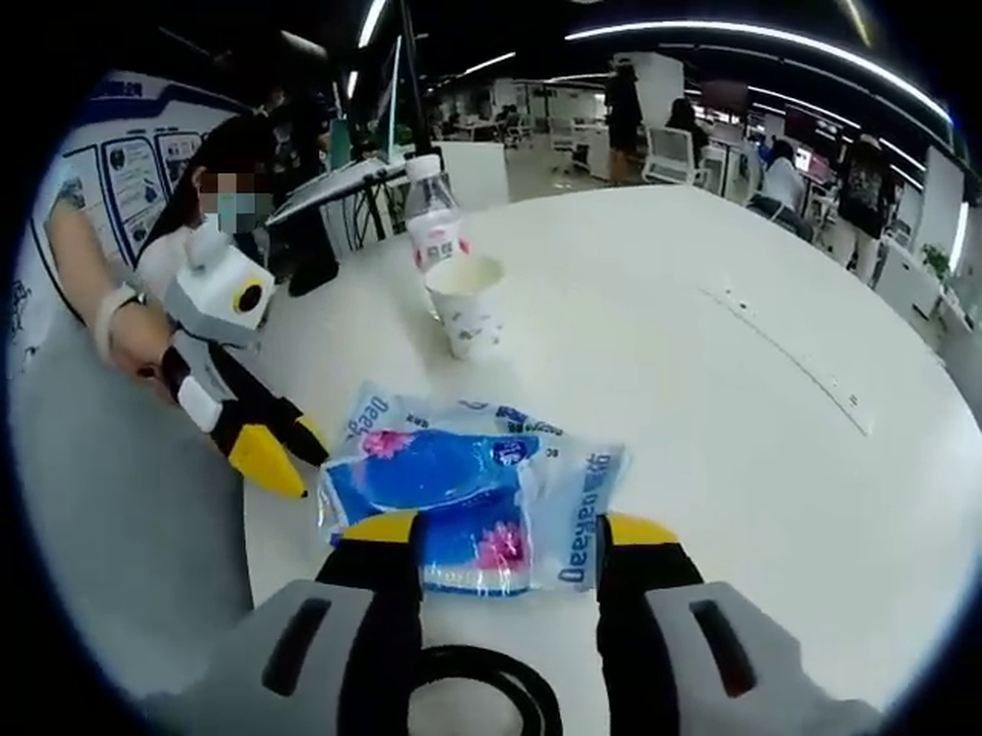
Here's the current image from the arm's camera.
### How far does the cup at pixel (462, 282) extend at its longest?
About 98 mm.

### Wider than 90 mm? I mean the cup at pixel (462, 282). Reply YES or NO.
NO.

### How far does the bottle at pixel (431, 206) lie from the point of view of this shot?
About 268 mm.

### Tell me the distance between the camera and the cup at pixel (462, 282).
About 292 mm.

